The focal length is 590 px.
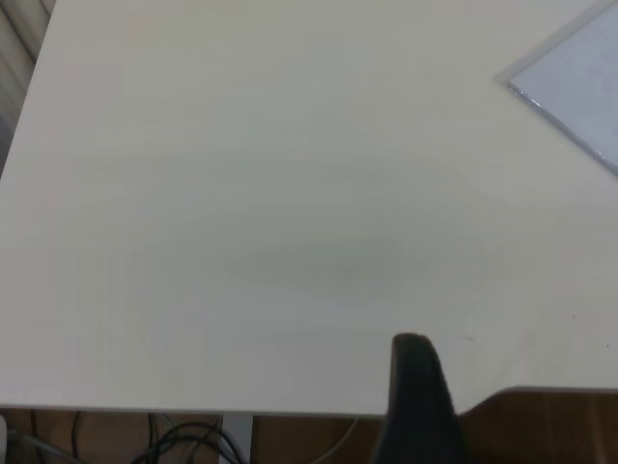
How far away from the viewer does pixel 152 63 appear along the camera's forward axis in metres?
0.601

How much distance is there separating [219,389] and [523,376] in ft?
0.774

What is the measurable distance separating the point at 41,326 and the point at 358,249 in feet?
0.884

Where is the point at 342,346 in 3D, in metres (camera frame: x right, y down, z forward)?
(0.021, 0.086, 0.474)

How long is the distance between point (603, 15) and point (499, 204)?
24.8cm

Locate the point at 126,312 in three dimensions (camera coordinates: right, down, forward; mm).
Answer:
(-156, 61, 491)

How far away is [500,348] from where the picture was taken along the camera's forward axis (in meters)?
0.470

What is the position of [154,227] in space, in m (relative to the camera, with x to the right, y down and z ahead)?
(-0.142, -0.010, 0.523)

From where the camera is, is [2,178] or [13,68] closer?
[2,178]

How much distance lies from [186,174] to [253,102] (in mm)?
98

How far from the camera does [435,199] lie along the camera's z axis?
0.526 meters

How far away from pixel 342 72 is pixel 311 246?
189mm

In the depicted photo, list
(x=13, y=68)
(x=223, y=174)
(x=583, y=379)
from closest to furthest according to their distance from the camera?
1. (x=583, y=379)
2. (x=223, y=174)
3. (x=13, y=68)

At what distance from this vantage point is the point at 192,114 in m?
0.573

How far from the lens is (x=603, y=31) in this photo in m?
0.594

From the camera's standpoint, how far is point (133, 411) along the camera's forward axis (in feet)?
1.511

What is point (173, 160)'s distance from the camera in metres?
0.552

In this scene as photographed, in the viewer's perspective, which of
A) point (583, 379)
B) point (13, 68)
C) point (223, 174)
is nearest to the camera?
point (583, 379)

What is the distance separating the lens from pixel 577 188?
52.4cm

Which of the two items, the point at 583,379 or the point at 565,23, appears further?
the point at 565,23

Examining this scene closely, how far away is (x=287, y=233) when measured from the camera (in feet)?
1.695

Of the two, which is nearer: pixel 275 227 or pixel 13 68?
pixel 275 227

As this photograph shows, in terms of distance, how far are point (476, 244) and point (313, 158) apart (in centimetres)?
16.6
